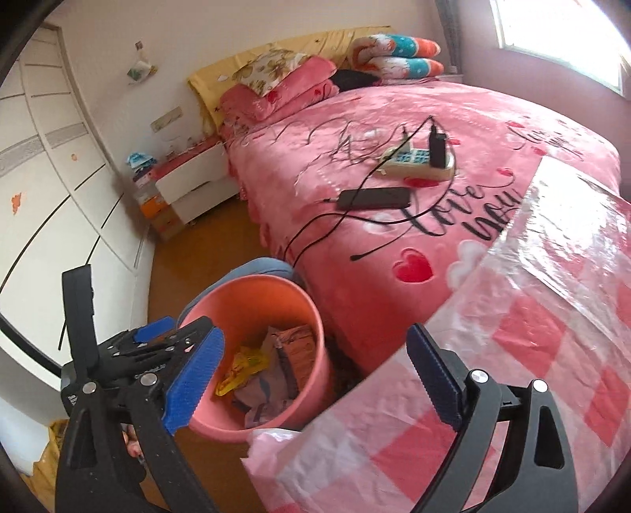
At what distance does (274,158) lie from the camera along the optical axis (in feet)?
2.397

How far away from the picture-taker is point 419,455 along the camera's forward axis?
0.314 ft

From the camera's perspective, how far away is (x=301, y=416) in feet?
0.688

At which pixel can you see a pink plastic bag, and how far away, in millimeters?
[276, 446], 135 millimeters

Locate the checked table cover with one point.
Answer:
(532, 355)

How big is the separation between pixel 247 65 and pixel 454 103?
46.88 inches

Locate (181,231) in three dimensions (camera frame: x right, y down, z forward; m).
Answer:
(-1.003, -0.220, 1.578)

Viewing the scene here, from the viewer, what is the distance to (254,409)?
1.001 feet

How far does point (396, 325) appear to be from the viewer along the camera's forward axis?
263 millimetres

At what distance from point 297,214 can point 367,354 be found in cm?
31.6

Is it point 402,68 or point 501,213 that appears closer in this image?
point 501,213

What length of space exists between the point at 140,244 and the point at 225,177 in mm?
773

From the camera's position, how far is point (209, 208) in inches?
60.81

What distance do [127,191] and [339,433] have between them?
82.52 inches

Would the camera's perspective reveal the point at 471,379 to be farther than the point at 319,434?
No

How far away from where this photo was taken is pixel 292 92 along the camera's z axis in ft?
3.714

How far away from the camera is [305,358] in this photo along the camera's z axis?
33.9 centimetres

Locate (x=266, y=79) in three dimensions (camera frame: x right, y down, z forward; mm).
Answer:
(-284, -998, 1047)

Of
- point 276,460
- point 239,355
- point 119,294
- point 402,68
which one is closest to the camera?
point 276,460
